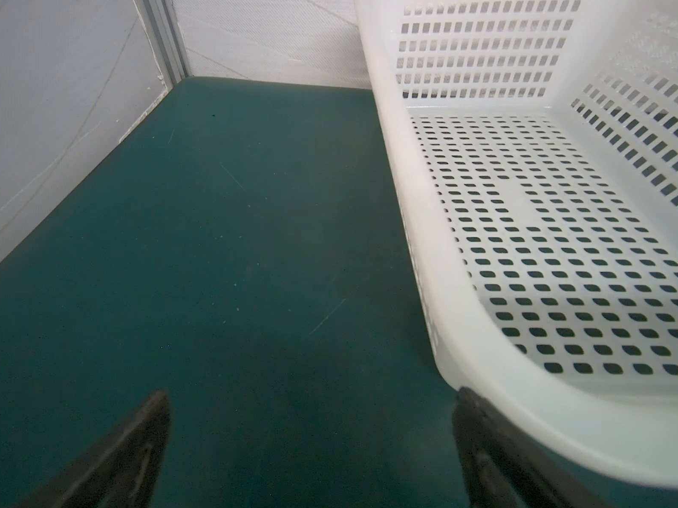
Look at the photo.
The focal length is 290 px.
- Looking at this photo, what's the depth of the surface at column 428, row 382?
- Roughly 168 mm
- Report the depth value at the surface at column 14, row 27.
- Roughly 202 mm
- Is the surface at column 421, row 264 set back farther from the camera than the surface at column 90, row 49? Return a boolean.
- False
- Which one's further back, the surface at column 449, row 61 or the surface at column 337, row 256?
- The surface at column 449, row 61
